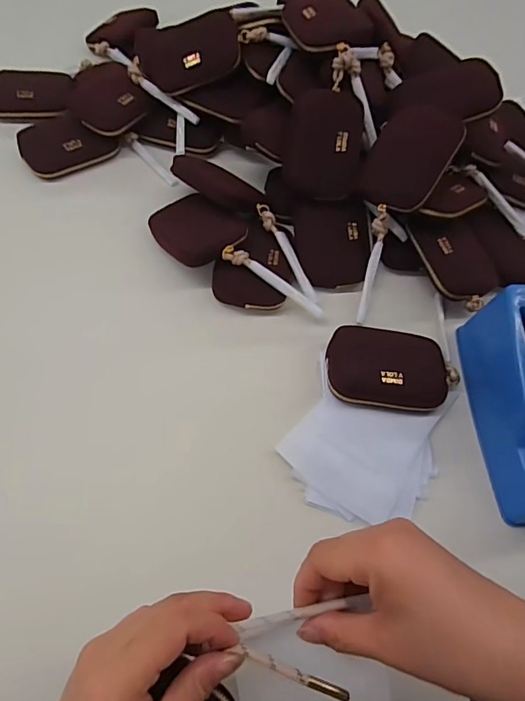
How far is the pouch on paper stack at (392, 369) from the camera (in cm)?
44.7
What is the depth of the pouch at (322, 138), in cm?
50.6
